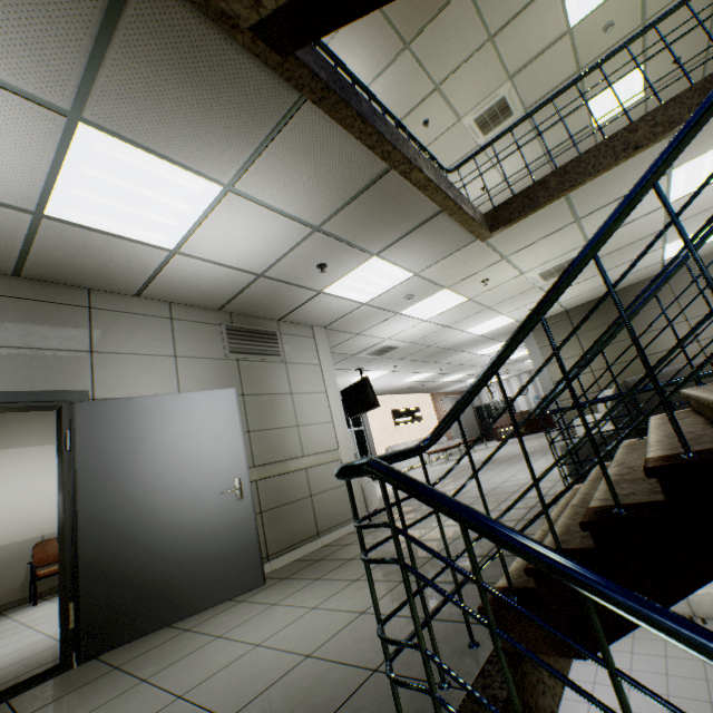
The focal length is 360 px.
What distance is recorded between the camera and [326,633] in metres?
2.25

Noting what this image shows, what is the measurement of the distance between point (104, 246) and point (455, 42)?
6.07 meters

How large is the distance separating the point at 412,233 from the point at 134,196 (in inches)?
109

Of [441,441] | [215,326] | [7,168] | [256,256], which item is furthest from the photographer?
[441,441]

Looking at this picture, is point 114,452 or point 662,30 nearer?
point 114,452

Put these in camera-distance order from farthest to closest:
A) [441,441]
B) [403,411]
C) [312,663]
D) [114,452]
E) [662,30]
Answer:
1. [441,441]
2. [403,411]
3. [662,30]
4. [114,452]
5. [312,663]

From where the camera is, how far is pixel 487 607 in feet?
3.39

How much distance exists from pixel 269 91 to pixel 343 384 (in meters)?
9.71

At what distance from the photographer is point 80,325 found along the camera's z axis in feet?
11.7

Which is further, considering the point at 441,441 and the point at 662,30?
the point at 441,441

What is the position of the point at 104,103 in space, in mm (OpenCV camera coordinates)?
(-1482, -1489, 2094)

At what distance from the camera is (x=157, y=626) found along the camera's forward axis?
9.78 ft

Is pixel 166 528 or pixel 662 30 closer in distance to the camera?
pixel 166 528

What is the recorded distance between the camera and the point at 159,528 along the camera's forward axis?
3.22 m

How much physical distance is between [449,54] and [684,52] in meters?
4.99

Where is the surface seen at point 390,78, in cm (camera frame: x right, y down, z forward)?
(57, -465, 597)

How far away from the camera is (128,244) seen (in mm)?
3242

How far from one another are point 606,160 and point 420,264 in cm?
225

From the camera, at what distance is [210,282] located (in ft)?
13.6

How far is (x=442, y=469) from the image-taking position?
11.1m

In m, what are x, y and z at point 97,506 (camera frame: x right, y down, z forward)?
(-2.21, 1.28, 3.05)

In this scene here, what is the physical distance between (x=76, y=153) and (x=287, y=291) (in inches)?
104

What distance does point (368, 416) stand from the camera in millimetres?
14562
